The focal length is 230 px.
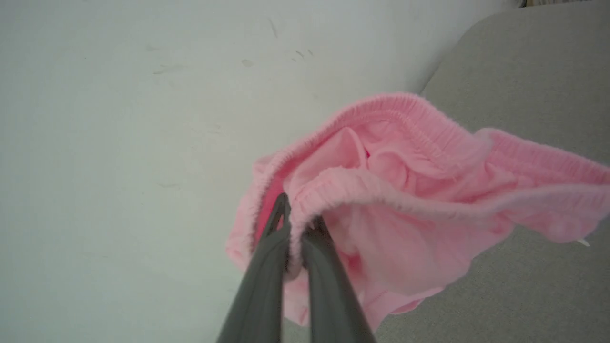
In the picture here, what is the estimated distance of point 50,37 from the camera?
0.706 feet

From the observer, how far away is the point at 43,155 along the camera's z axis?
0.243 meters
